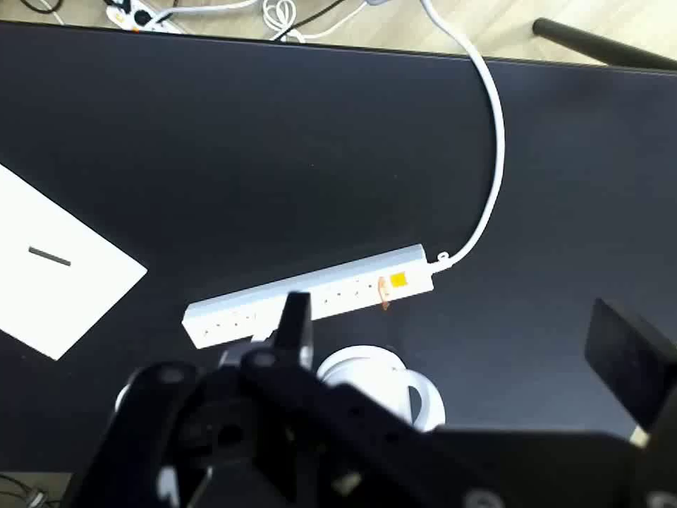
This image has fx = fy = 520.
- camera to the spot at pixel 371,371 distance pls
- I'd say 706 millimeters.
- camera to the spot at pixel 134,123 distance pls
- I'd say 576 millimeters.
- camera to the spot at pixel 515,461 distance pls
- I'd say 87 millimeters.
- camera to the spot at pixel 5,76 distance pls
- I'd say 550 millimeters.
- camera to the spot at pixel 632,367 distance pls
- I'd say 133 millimeters.
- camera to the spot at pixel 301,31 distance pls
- I'd say 1274 millimeters.
